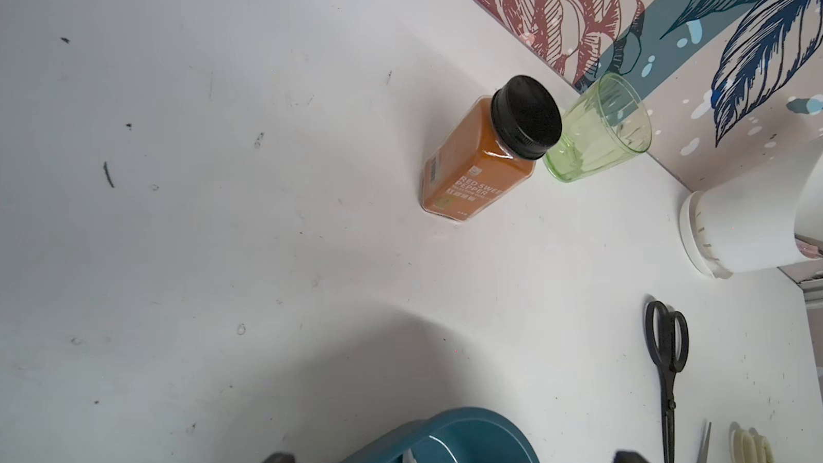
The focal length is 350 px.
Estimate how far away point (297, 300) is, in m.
0.21
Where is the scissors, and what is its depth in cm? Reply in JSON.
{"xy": [666, 341], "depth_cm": 38.1}
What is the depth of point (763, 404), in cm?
48.0
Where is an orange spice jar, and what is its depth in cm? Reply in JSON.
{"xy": [508, 130], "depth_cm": 19.3}
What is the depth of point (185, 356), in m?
0.18
